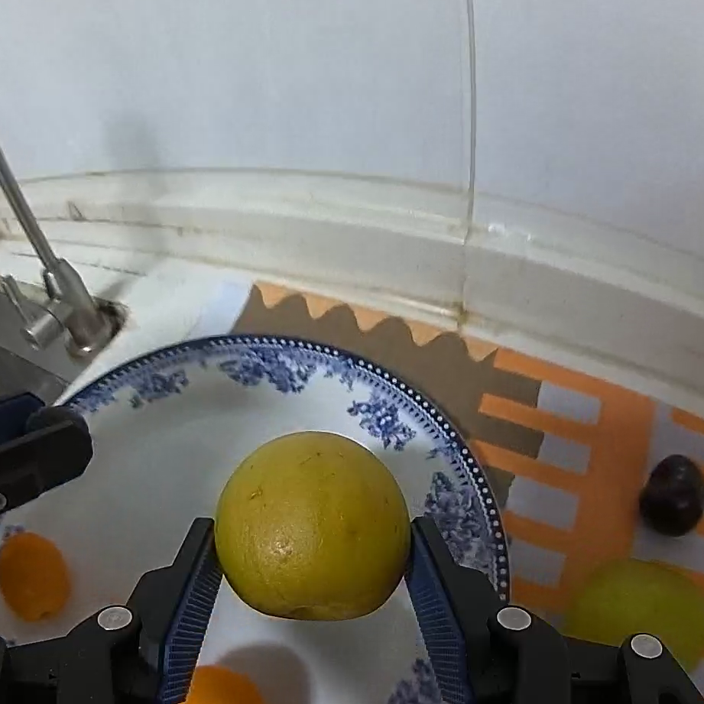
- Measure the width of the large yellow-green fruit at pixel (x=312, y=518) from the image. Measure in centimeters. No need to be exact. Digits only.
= 5
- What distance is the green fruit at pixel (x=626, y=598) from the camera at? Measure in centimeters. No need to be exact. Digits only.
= 10
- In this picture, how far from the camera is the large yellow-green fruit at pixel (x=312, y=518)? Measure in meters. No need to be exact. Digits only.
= 0.10
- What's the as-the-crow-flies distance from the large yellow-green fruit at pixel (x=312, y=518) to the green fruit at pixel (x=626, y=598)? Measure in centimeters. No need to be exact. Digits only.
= 9
